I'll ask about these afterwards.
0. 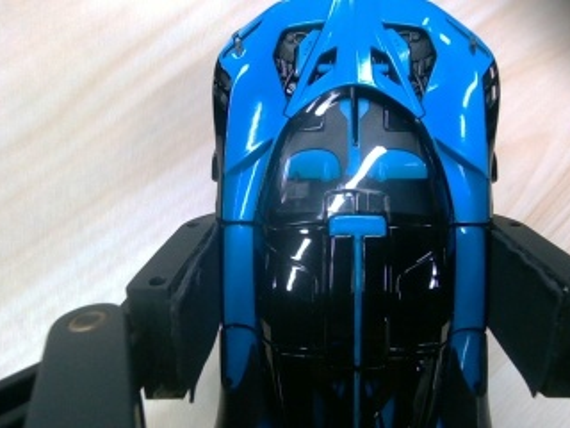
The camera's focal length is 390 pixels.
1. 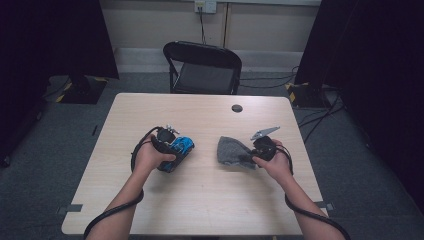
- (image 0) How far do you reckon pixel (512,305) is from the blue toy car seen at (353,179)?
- About 40 mm, straight-line.
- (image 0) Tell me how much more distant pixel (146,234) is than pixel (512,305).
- About 70 mm.
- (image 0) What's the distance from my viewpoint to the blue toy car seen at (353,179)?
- Maybe 77 mm.
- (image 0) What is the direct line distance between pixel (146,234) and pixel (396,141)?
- ~99 mm
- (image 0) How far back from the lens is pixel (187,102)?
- Around 152 mm.
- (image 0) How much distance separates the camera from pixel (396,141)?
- Its depth is about 78 mm.
